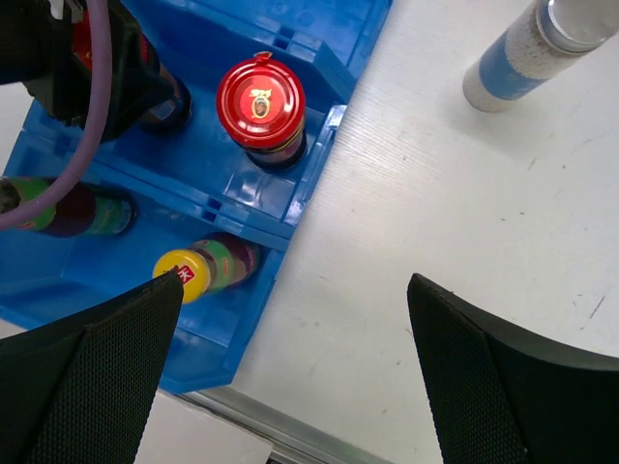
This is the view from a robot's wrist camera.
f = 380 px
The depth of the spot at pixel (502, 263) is 417 mm.
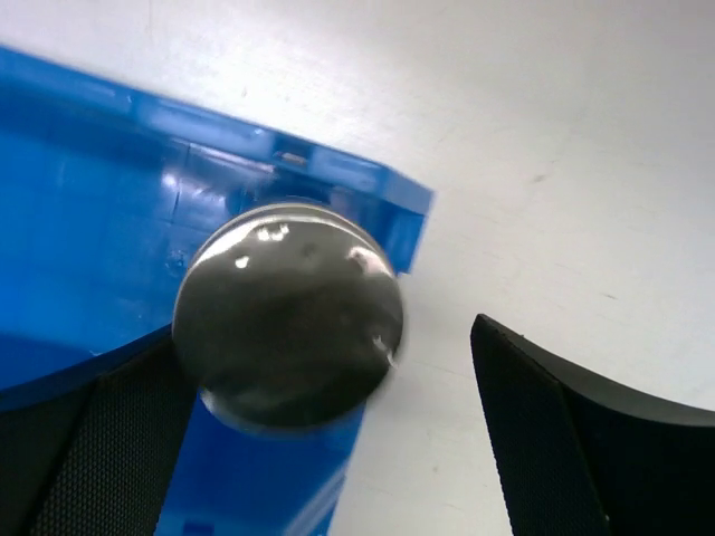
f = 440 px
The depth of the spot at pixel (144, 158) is 229 mm.
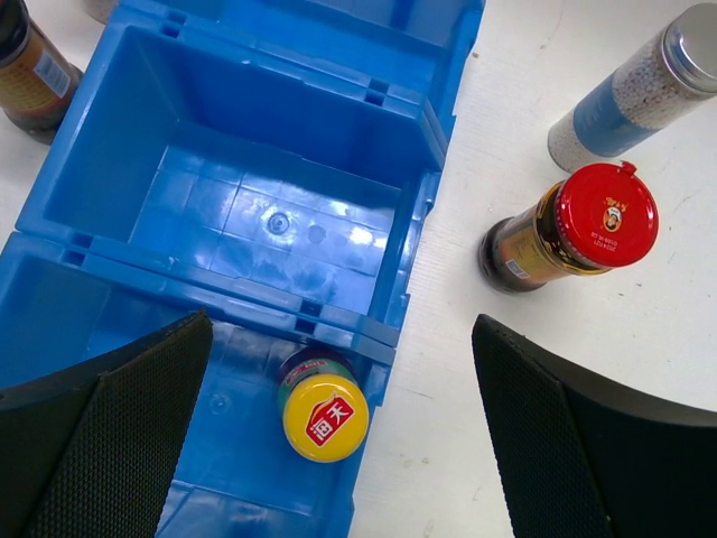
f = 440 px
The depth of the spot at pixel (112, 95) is 276 mm.
